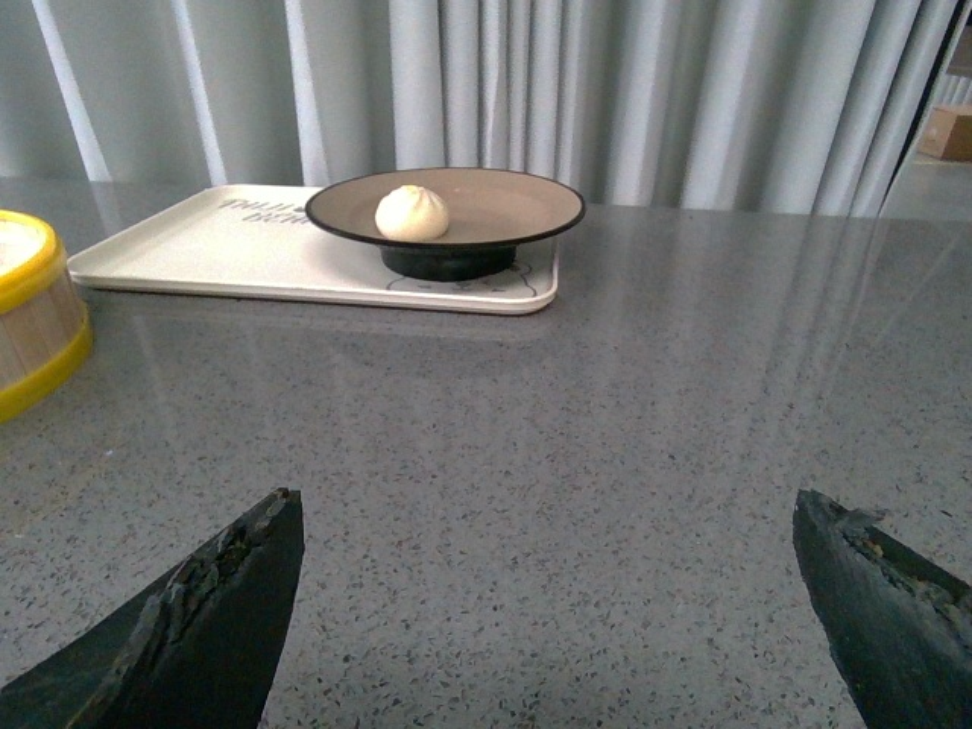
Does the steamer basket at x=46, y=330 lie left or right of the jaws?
left
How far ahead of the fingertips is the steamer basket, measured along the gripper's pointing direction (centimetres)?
22.0
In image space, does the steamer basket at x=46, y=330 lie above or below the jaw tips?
above
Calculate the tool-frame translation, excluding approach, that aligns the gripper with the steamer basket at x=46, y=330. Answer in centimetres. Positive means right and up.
[-25.1, -7.5]
